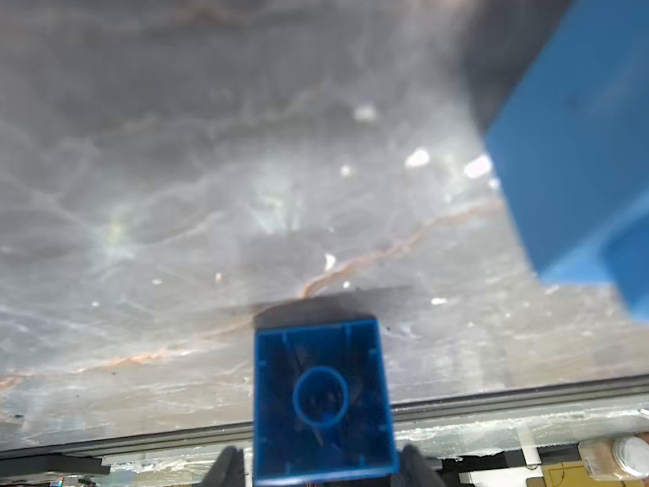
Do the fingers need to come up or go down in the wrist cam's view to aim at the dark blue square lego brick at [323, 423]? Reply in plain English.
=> I'd say up.
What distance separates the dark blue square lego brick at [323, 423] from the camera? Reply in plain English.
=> Approximately 0.080 m.
